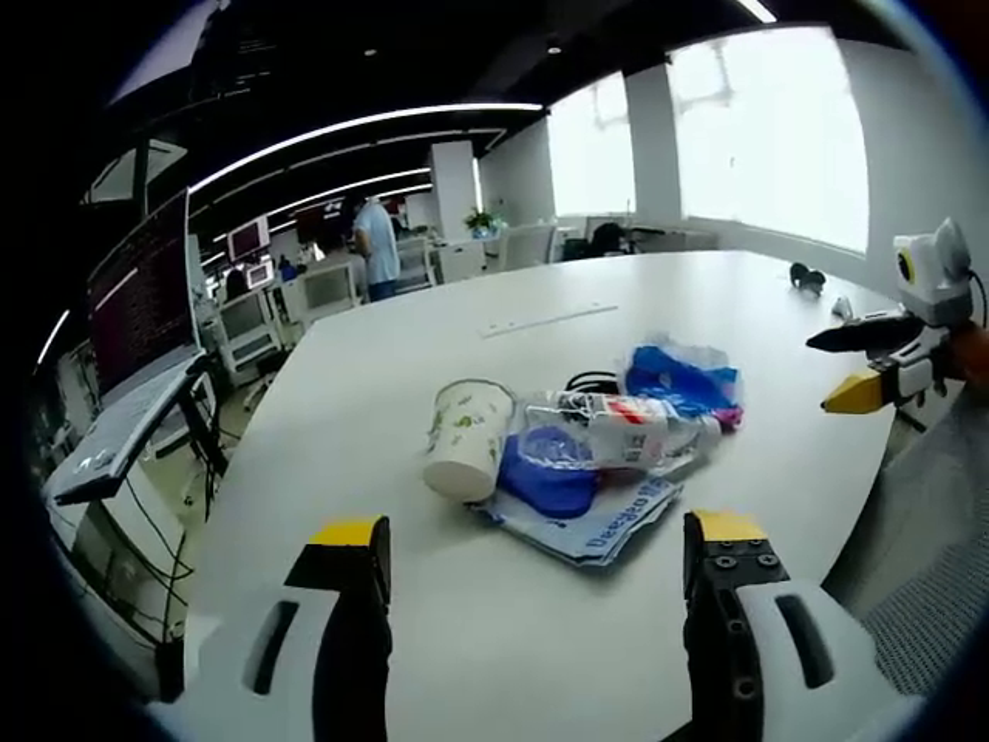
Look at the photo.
Which piece, left or right, would the white paper cup land in if the picture were sliced top to bottom at a point between the white paper cup and the blue packet at (680, 382)?
[A] left
[B] right
Answer: A
A speaker who always confuses left and right asks for 'the right one' of the white paper cup and the blue packet at (680, 382) in this picture. Which do they actually want, the blue packet at (680, 382) or the white paper cup?
[A] the blue packet
[B] the white paper cup
Answer: B
